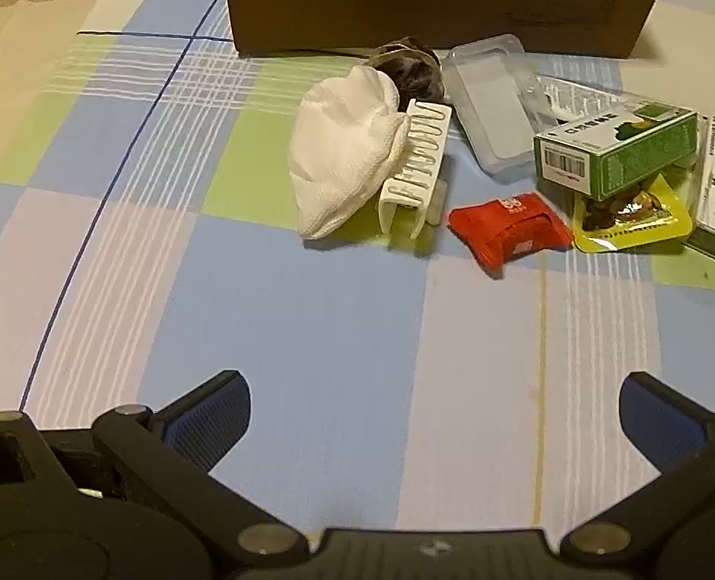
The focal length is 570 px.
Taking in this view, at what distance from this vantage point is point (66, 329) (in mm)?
311

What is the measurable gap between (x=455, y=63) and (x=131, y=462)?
0.328 m

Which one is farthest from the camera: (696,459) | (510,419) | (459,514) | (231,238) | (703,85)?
(703,85)

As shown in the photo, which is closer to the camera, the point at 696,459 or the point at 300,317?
the point at 696,459

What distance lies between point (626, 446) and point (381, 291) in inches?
6.49

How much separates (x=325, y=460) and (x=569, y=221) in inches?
8.45

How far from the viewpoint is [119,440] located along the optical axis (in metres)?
0.088

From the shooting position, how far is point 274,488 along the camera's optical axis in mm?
273

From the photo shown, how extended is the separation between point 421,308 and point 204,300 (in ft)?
0.410

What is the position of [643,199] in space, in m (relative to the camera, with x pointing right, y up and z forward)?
(0.184, 0.057, 0.331)

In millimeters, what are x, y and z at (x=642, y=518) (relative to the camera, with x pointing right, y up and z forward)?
(35, -31, 62)

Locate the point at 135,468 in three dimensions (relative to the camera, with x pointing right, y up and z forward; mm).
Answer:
(-35, -28, 80)

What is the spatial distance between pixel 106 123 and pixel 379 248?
23.4cm

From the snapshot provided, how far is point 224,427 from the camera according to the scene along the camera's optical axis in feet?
0.419

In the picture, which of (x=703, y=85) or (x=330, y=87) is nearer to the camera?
(x=330, y=87)

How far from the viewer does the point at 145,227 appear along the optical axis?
346 millimetres

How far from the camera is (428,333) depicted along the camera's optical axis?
31.3cm

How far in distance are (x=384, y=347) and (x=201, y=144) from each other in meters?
0.194

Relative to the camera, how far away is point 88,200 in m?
0.355

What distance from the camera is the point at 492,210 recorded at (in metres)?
0.328

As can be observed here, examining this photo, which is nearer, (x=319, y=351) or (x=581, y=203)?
(x=319, y=351)

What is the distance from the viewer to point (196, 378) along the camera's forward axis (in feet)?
0.986

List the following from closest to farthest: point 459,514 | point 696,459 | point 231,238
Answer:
1. point 696,459
2. point 459,514
3. point 231,238
